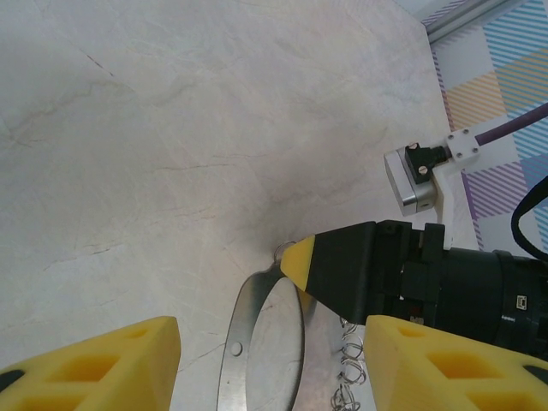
(1) Which would the camera see as farther away: the spot at 176,52 or the spot at 444,316?
Solution: spot at 176,52
(2) Which would the camera see as farther away: the spot at 505,150 or the spot at 262,138?
Solution: spot at 505,150
(3) Which would the camera see as farther away: the spot at 126,244 or the spot at 396,20?
Solution: spot at 396,20
